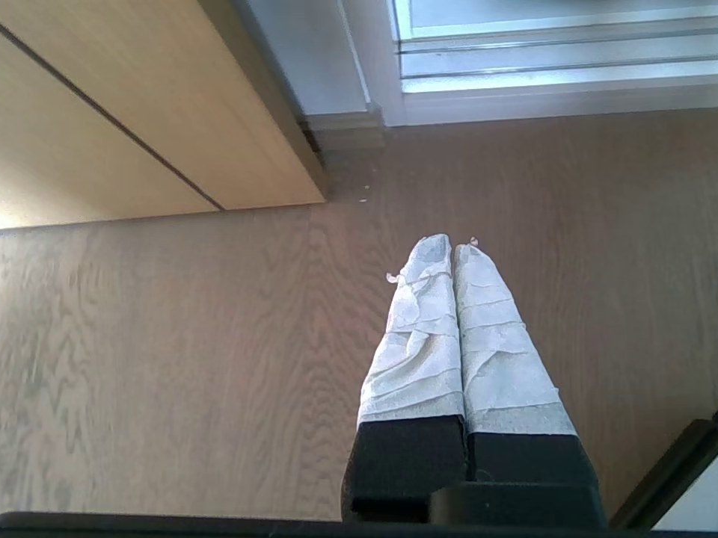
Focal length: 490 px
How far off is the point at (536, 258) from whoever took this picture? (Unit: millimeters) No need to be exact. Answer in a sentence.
In camera coordinates, the point at (536, 258) has a depth of 687 millimetres.
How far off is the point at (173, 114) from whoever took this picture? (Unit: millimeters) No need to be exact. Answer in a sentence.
In camera coordinates, the point at (173, 114) has a depth of 513 millimetres.
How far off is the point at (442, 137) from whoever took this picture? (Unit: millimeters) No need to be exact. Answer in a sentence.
In camera coordinates, the point at (442, 137) has a depth of 763 millimetres.
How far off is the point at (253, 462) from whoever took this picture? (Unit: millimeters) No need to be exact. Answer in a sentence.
In camera coordinates, the point at (253, 462) has a depth of 682 millimetres.
